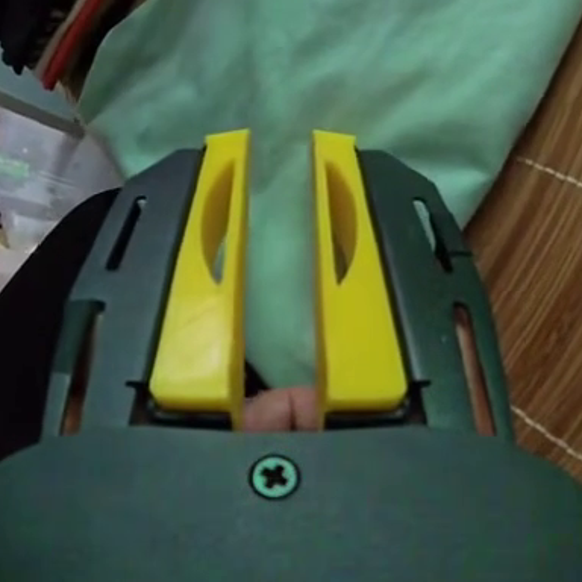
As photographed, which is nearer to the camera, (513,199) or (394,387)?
(394,387)

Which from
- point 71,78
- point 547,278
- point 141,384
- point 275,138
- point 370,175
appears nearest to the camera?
point 141,384

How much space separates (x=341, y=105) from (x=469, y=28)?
67mm

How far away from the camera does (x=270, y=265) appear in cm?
19.1

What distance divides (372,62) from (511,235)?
9.9 centimetres

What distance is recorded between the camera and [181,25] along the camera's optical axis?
0.861ft

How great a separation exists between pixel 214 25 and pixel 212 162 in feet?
0.66

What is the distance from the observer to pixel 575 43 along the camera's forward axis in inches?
4.82

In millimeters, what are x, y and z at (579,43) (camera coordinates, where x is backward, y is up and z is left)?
(-121, 86, -114)

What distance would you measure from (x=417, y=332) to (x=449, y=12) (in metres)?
0.15

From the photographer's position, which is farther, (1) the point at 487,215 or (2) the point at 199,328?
(1) the point at 487,215

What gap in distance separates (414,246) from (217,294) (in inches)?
1.59

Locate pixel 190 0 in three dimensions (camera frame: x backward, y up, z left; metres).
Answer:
(-0.260, 0.212, 0.078)

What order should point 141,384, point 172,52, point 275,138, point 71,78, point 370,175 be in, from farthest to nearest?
point 71,78 > point 172,52 > point 275,138 > point 370,175 > point 141,384

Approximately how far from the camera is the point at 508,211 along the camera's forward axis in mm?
141

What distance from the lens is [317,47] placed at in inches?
7.45

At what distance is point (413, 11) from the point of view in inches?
6.18

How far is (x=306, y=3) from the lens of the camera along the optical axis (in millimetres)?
196

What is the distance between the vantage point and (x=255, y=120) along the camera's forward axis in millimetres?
210

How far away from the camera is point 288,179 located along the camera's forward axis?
193mm

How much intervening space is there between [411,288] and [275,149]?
142mm

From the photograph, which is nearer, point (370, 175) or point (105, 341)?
point (105, 341)

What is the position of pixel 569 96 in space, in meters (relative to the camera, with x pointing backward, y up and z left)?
(-0.125, 0.064, -0.105)
